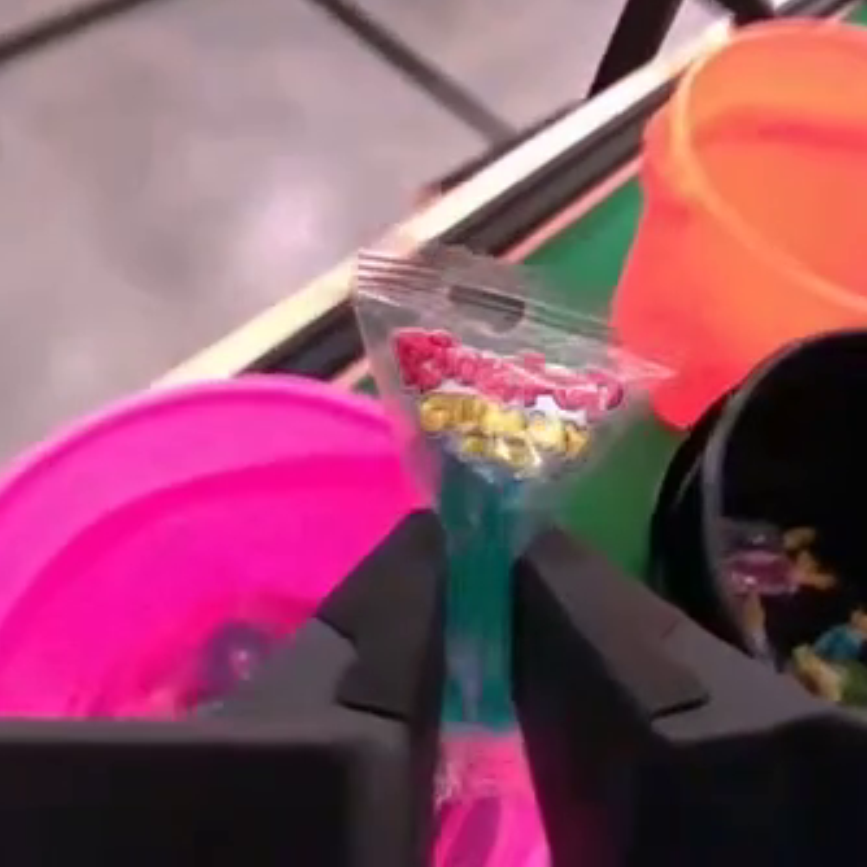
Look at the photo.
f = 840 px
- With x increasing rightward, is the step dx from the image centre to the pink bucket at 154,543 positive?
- no
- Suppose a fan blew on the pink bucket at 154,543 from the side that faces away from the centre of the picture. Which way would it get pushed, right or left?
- right
